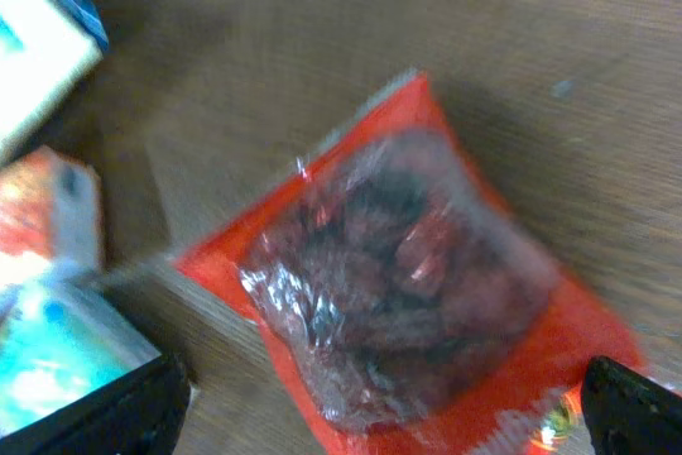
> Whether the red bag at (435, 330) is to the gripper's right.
yes
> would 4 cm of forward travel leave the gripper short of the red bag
no
